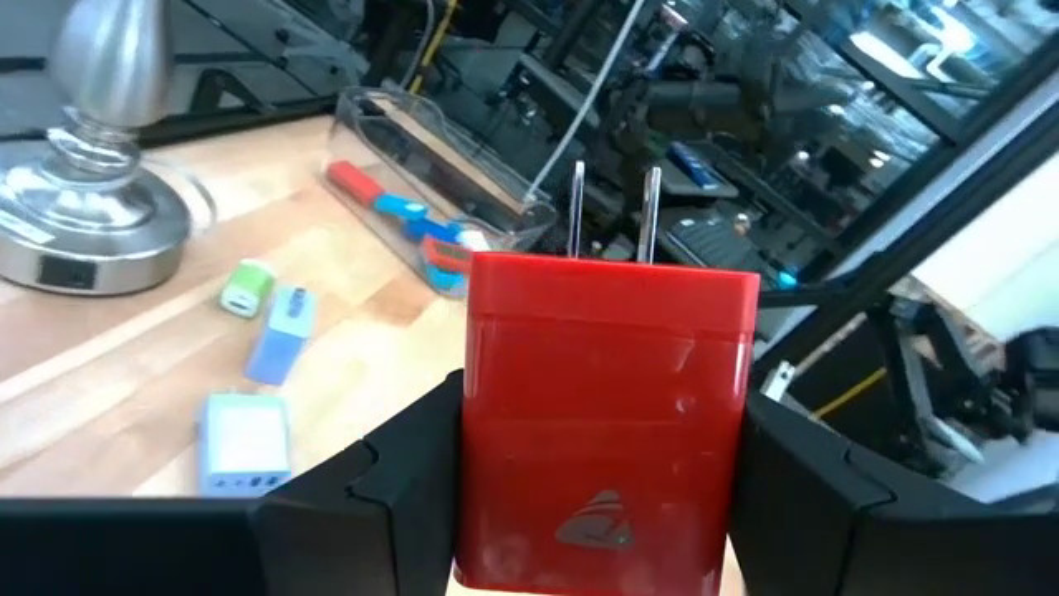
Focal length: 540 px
Query: Would the blue plug-type block @ (292, 315) take up less of the picture if it were relocated to the red block @ (608, 341)'s position?
Result: No.
Query: If an object sitting exactly at the photo's centre swapped places with the blue plug-type block @ (292, 315), which way would the blue plug-type block @ (292, 315) move, right or left?
Result: Right.
Query: Someone behind the camera is looking at the red block @ (608, 341). Which way should they turn their head to see the blue plug-type block @ (292, 315), right or left?
Result: Left.
Query: In a camera coordinate system whose z axis points into the scene, would the red block @ (608, 341) sit at a lower z than the blue plug-type block @ (292, 315)?
Result: Yes.
